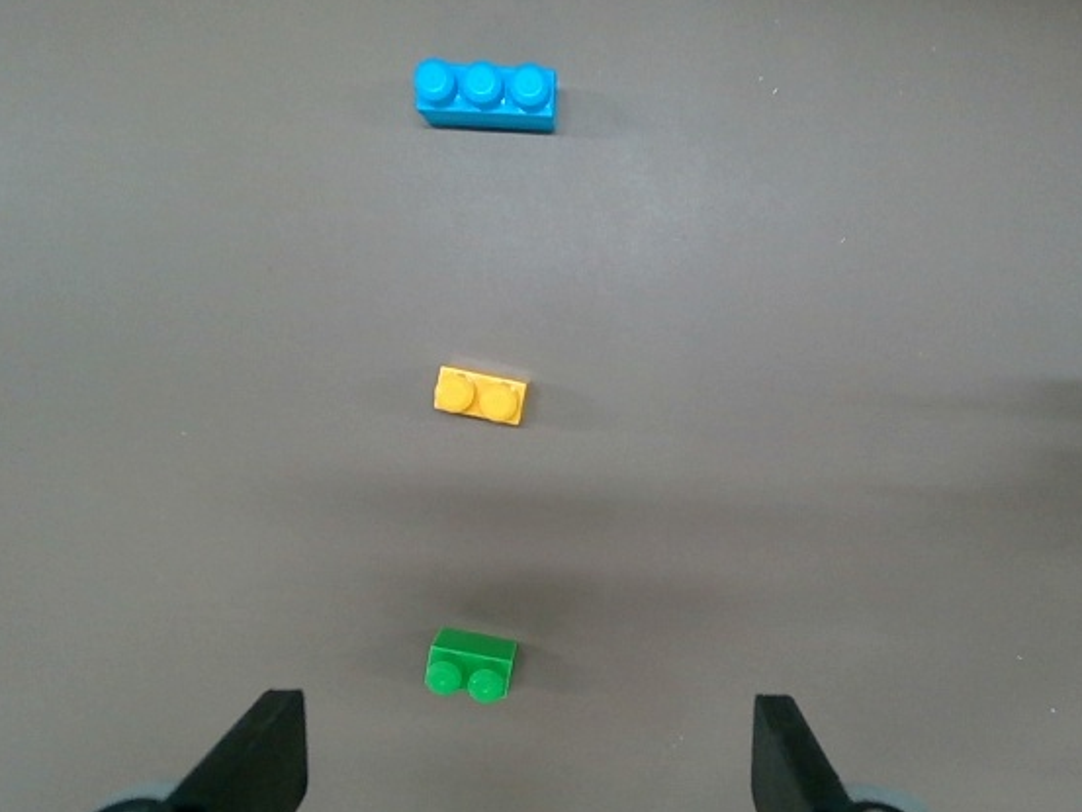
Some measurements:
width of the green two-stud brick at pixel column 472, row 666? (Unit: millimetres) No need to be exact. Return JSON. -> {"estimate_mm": 64}
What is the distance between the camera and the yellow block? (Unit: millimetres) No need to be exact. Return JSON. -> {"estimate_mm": 535}
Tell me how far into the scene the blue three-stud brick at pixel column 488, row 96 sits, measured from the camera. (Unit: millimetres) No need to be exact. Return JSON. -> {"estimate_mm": 511}
